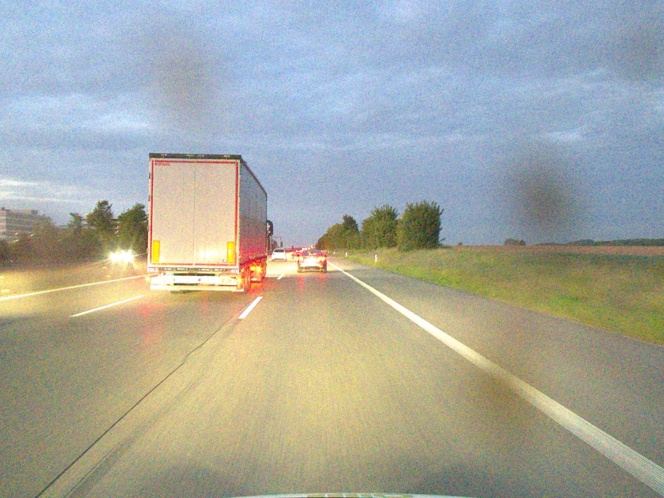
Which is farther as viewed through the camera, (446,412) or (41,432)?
(446,412)

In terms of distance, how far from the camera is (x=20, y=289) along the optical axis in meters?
21.5

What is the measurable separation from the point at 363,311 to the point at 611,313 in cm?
572

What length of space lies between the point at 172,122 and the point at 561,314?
10.6 m

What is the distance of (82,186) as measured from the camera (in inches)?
661

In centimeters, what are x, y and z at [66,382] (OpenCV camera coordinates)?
(-302, 144, 760)

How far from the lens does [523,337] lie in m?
11.9

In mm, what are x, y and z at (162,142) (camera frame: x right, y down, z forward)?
(-4370, -2629, 17223)

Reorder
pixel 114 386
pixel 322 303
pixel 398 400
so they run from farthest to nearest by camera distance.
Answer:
pixel 322 303
pixel 114 386
pixel 398 400

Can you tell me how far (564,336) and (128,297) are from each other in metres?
12.9

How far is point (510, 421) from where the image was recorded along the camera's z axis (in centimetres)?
608

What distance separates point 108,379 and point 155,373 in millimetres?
573

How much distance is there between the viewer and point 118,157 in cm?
1703

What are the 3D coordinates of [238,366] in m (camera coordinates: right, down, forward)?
(-1.22, 1.45, 8.72)

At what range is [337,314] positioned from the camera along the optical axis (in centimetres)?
1564

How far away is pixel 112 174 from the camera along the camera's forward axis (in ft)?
55.3

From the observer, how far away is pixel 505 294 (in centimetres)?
2093

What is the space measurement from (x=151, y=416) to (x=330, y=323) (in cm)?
798

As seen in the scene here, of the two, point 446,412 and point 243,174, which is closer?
point 446,412

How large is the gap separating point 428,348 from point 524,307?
8307mm

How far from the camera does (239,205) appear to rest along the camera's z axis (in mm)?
17565

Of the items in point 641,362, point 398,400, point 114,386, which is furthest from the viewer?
point 641,362

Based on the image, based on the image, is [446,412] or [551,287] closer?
[446,412]
